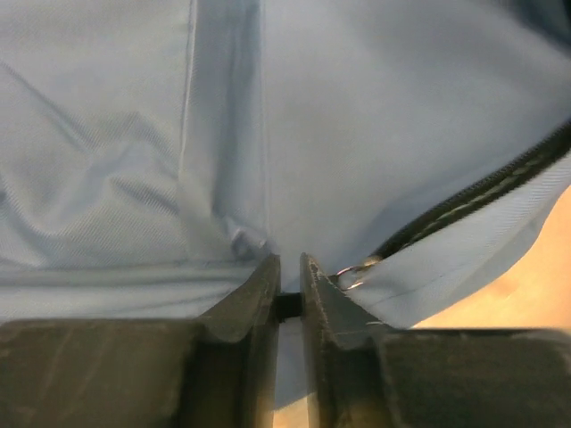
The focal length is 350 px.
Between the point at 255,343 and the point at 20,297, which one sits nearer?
the point at 255,343

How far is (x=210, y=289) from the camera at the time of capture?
0.576ft

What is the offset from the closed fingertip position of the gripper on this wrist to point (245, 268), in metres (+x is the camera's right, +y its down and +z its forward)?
(-0.023, 0.007, 0.030)

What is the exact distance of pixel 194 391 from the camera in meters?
0.04

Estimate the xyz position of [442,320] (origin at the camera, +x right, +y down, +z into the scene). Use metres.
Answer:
(0.090, 0.061, 0.209)

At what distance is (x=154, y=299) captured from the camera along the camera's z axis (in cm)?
17.4

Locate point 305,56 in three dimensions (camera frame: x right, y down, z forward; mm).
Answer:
(7, -90, 193)

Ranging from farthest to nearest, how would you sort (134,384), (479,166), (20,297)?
(479,166), (20,297), (134,384)

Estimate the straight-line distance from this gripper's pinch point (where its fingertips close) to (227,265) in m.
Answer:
0.04

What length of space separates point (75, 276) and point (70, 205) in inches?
1.40

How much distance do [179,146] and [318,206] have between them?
0.08 meters

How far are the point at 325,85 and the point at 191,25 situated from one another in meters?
0.08

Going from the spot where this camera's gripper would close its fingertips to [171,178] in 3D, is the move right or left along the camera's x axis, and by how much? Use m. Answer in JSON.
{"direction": "left", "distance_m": 0.060}

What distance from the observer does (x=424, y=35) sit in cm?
20.1

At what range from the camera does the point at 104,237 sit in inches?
6.68

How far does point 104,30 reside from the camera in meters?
0.18

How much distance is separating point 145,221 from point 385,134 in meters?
0.14

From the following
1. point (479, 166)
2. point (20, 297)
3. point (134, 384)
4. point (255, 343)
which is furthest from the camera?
point (479, 166)

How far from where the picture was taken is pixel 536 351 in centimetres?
3.2

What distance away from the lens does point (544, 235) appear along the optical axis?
225mm

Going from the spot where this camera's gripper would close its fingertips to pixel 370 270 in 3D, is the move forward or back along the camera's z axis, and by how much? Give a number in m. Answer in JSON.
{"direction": "forward", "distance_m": 0.034}

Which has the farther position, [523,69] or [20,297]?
[523,69]

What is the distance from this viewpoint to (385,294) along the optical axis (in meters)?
0.18

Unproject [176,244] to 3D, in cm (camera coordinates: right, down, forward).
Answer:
(-5.9, 1.3, 17.8)

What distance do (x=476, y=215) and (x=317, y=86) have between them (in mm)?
113

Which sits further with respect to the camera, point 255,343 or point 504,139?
point 504,139

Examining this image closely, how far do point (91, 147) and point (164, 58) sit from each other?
0.198 feet
